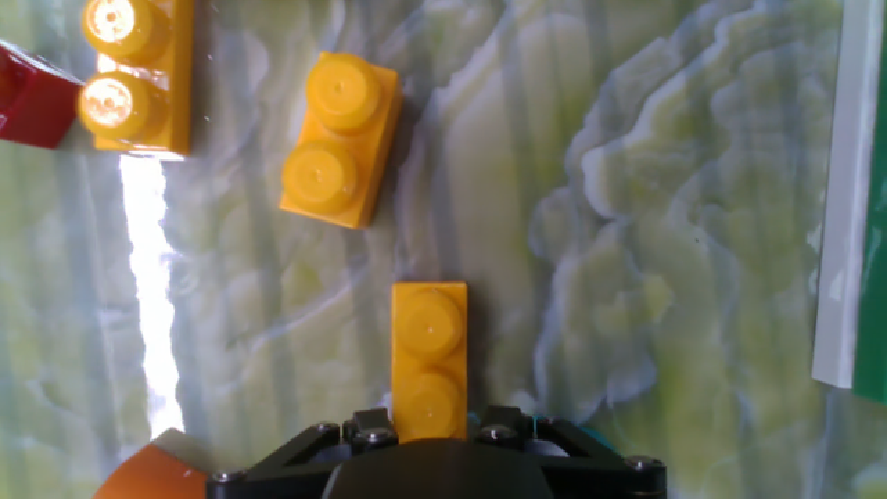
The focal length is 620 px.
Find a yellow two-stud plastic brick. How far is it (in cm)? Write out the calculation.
Position in the image: (334, 168)
Edges: (320, 220), (362, 60)
Size in the image = √((362 − 320)² + (220 − 60)²) = 165 px
True size ≈ 5.8 cm
Depth = focal length × true size ÷ size in the image = 620 × 5.8 ÷ 165 = 21.8 cm
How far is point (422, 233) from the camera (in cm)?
27.7
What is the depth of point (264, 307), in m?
0.276
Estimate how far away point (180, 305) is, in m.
0.275
